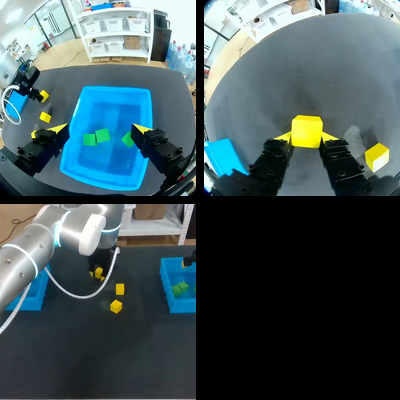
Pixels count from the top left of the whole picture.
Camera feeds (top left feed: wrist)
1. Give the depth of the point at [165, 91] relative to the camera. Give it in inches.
It's about 9.1 inches away.
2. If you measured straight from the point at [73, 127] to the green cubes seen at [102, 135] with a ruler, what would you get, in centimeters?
Best guess: 7.0 centimeters.
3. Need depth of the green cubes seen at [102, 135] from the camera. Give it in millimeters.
Roughly 187 millimeters from the viewpoint.
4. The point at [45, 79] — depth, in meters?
About 0.448 meters from the camera.
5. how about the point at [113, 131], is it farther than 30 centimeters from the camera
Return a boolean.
False
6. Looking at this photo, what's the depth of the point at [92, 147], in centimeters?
20.7 centimeters.
